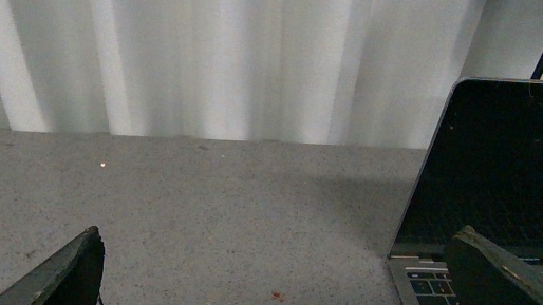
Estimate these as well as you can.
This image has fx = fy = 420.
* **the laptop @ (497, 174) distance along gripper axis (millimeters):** 227
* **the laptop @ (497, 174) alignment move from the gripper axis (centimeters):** right 21.6, then down 12.7
